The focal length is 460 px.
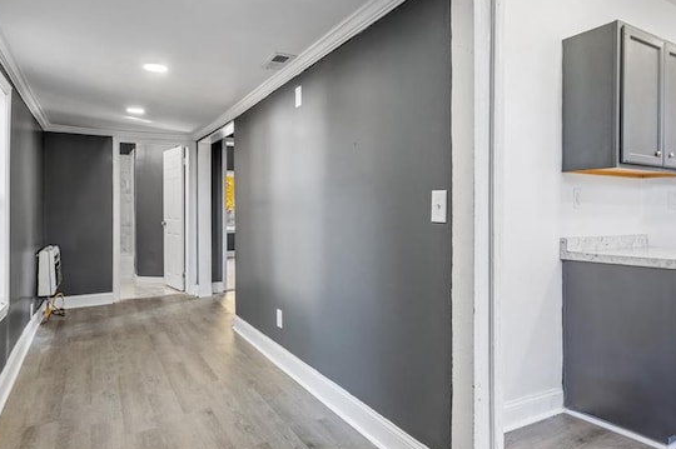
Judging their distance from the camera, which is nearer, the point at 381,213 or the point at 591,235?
the point at 381,213

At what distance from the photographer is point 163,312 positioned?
526cm

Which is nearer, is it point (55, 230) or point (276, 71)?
point (276, 71)

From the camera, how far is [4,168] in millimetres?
3054

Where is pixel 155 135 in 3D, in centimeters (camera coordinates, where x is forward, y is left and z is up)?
(594, 233, 114)

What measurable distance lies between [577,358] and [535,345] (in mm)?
281

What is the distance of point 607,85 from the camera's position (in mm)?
2376

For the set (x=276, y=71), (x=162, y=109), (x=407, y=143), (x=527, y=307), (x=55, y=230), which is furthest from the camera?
(x=55, y=230)

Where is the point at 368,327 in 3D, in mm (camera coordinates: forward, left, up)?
(2404, -159, -531)

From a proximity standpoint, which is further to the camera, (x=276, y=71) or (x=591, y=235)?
(x=276, y=71)

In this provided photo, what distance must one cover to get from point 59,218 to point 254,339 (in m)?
3.19

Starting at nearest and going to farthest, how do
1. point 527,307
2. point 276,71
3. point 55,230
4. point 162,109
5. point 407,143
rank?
point 407,143, point 527,307, point 276,71, point 162,109, point 55,230

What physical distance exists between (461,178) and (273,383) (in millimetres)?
2000

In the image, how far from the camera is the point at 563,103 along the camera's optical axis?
2556mm

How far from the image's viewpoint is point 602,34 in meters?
2.39

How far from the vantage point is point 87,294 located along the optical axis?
5659mm

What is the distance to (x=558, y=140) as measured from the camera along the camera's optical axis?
100 inches

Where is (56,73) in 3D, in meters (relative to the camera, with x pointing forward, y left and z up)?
(3.33, 2.01, 1.09)

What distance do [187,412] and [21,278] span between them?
214 centimetres

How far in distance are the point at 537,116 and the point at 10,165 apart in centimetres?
343

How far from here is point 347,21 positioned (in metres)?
2.41

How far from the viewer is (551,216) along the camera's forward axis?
8.29 feet

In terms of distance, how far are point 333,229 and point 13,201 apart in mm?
2399
